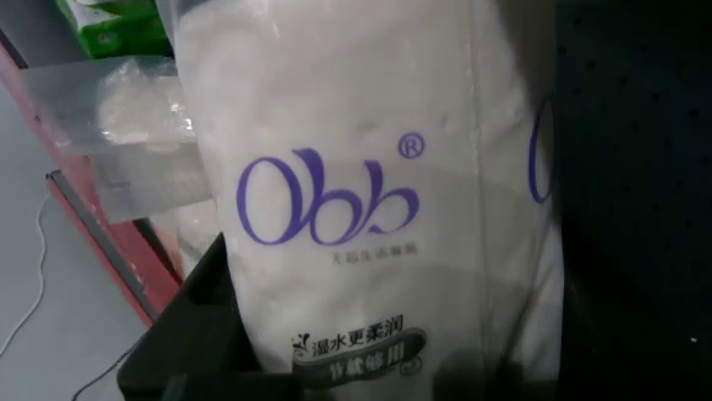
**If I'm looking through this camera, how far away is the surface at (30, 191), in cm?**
about 143.8 cm

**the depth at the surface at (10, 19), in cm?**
about 61.4 cm

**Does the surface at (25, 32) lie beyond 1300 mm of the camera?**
no

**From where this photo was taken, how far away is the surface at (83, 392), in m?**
about 1.113 m

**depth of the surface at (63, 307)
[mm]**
about 1243 mm

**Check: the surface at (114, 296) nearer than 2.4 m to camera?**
yes

